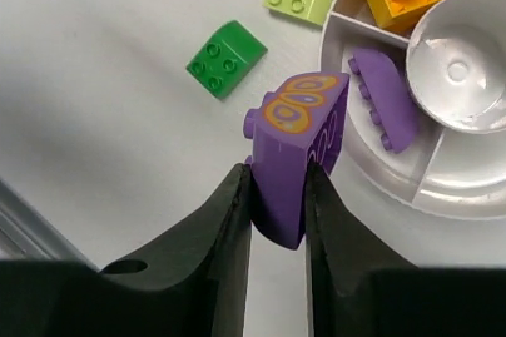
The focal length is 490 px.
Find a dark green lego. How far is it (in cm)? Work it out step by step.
Location: (231, 54)
Edges: (203, 84), (249, 33)
Apparent size = √((249 - 203)² + (84 - 33)²) = 69 px
Actual size ≈ 4.8 cm
Depth = focal length × actual size / apparent size = 490 × 4.8 / 69 = 34.1 cm
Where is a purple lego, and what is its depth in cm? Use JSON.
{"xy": [294, 129], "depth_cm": 12.8}
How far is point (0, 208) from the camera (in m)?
0.401
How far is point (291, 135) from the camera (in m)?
0.125
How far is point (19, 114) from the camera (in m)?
0.392
